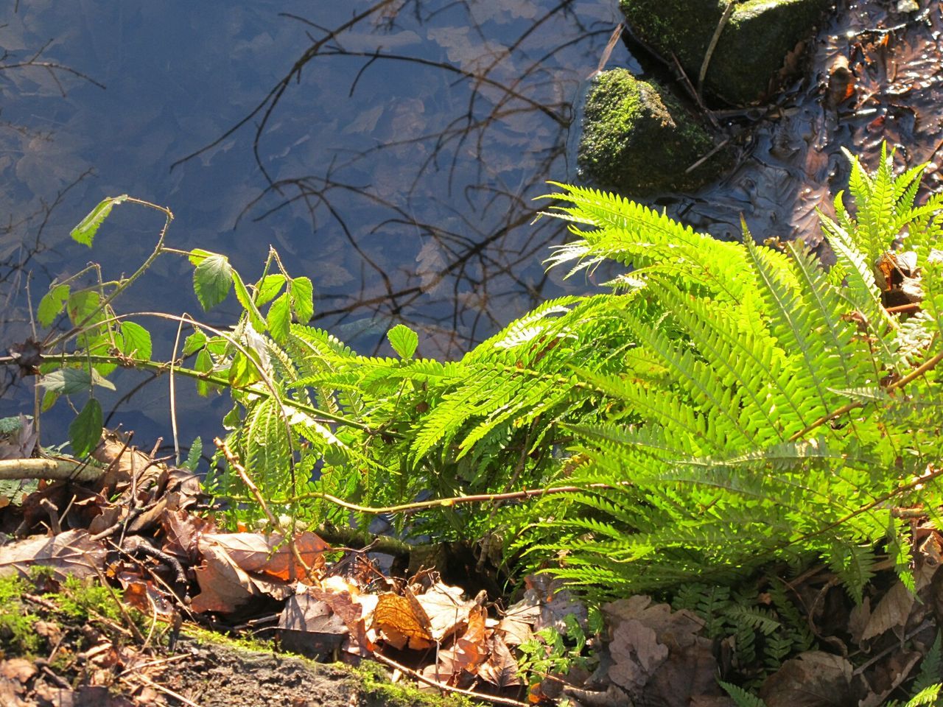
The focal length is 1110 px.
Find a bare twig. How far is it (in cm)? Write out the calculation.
Location: (264, 505)
Opposite edges: (217, 437), (315, 579)
Span in the image = √((315 - 217)² + (579 - 437)²) = 173 px
Actual span ≈ 15.3 cm
Distance from the camera = focal length × actual span / span in the image = 1110 × 15.3 / 173 = 98.2 cm
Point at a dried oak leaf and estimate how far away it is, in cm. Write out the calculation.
Location: (268, 551)
Opposite edges: (198, 543), (319, 558)
Span in the image = √((319 - 198)² + (558 - 543)²) = 122 px
Actual span ≈ 11.1 cm
Distance from the camera = focal length × actual span / span in the image = 1110 × 11.1 / 122 = 101.0 cm
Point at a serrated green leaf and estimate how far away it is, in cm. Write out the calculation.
Location: (74, 381)
Opposite edges: (40, 381), (110, 381)
Span in the image = 110 - 40 = 70 px
Actual span ≈ 6.2 cm
Distance from the camera = focal length × actual span / span in the image = 1110 × 6.2 / 70 = 98.3 cm
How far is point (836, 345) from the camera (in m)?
0.796
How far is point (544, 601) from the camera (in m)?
1.030
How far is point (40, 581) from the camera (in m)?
0.881
